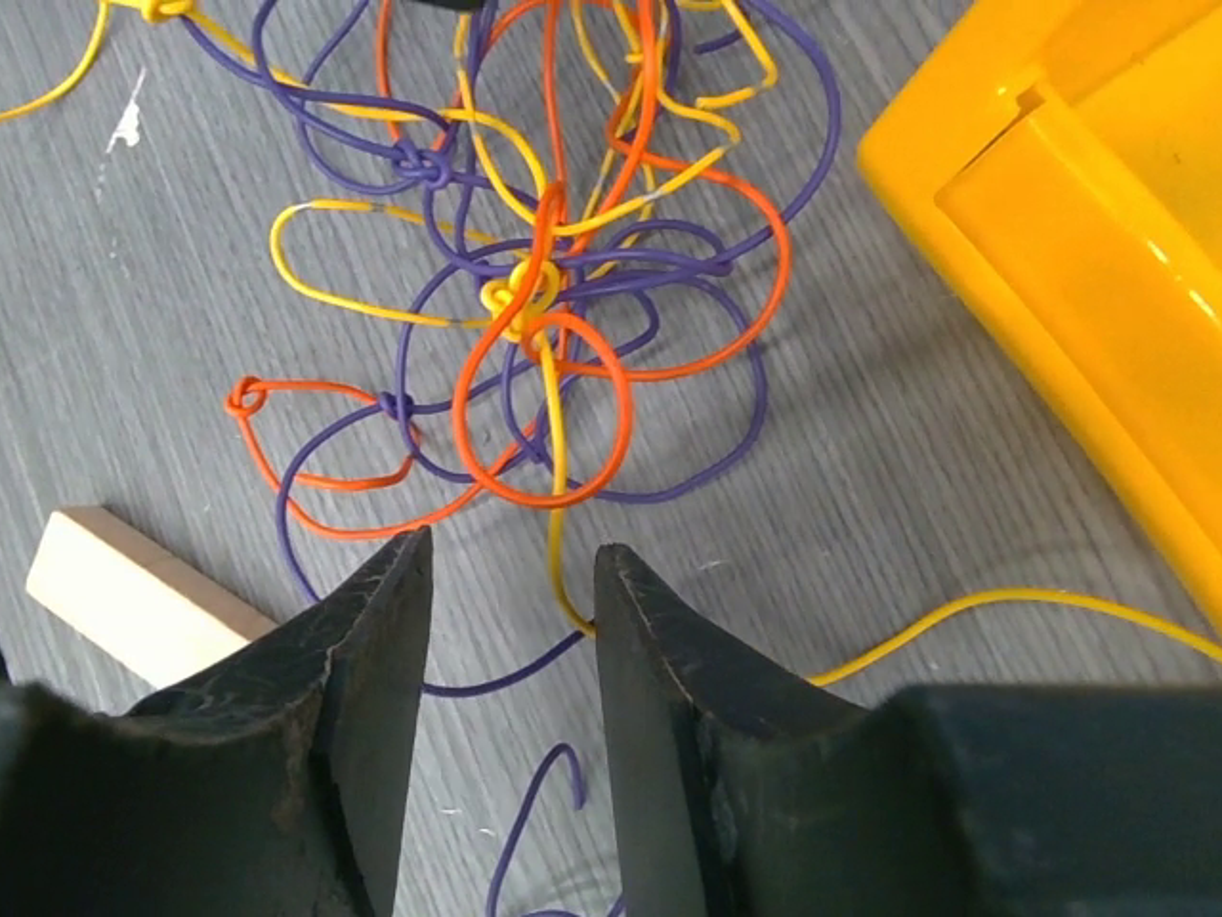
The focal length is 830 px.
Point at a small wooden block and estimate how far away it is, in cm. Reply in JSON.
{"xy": [159, 616], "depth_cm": 19.7}
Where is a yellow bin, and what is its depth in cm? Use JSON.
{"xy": [1096, 148], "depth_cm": 10.9}
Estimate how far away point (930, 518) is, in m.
0.155
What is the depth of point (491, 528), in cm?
18.4
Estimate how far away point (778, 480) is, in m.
0.164
